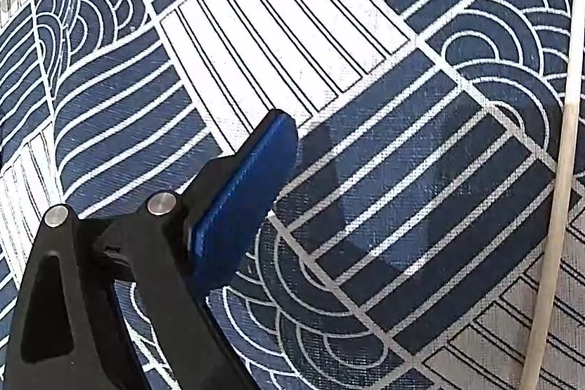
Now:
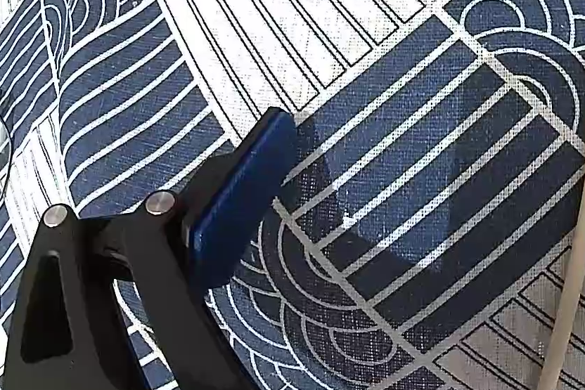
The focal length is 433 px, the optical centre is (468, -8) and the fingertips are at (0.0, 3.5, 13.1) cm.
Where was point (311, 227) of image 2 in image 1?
[305, 239]
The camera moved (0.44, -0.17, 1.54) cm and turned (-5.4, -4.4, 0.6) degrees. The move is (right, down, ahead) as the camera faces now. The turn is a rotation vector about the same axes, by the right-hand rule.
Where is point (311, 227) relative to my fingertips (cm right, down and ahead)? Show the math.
Match in image 1: (305, 239)
Lens distortion: too large to triangulate
Estimated depth ~ 10.1 cm
Right of the camera ~ -4.3 cm
Down from the camera ~ 6.5 cm
From the fingertips = (right, down, depth) - fingertips = (-4.3, 6.5, 10.1) - (0.0, 3.5, 13.1) = (-4.3, 3.0, -3.0) cm
Between the fingers? no
